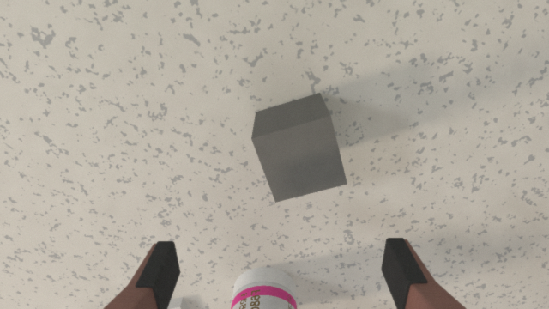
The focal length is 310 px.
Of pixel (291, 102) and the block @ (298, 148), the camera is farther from pixel (291, 102).
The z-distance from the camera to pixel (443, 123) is 20.7 centimeters.
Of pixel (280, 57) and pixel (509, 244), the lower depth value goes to pixel (280, 57).
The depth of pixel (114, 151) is 21.8 centimeters.
